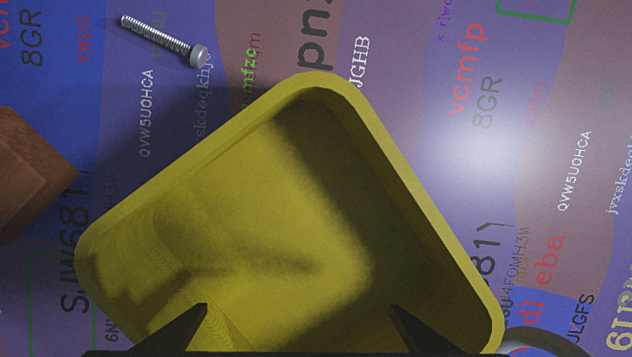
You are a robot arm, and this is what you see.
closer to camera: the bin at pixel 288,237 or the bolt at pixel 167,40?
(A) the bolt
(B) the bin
A
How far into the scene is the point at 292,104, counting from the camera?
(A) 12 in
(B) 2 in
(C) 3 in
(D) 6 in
D
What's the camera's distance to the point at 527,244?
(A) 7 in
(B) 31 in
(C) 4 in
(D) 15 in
A
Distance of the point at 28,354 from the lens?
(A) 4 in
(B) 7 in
B
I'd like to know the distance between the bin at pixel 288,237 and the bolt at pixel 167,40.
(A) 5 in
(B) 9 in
A
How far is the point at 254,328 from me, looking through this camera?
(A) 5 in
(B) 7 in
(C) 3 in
B
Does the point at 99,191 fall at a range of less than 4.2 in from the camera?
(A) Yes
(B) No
B
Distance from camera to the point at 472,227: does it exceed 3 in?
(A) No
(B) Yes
B
